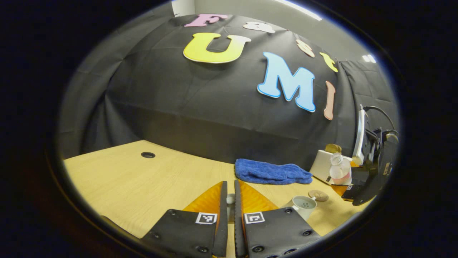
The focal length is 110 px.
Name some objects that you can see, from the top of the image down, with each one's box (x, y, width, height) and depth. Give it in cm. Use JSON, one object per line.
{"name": "blue letter M", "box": [257, 52, 58, 60], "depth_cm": 50.5}
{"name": "blue towel", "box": [235, 159, 77, 26], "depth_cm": 38.4}

